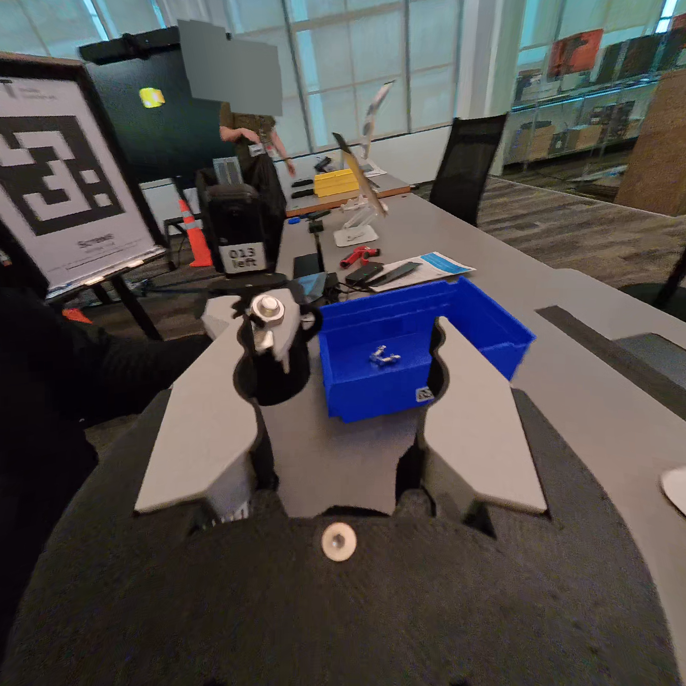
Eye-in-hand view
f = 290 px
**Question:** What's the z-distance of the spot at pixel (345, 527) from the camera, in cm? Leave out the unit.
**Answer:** 5.2

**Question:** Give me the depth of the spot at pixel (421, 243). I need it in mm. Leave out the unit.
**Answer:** 1040

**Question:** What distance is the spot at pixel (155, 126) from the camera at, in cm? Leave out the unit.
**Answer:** 292.1

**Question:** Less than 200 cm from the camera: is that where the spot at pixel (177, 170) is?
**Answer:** No

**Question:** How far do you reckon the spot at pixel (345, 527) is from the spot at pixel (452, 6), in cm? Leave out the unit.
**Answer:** 589.4

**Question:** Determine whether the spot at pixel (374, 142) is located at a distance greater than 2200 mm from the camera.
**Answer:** Yes

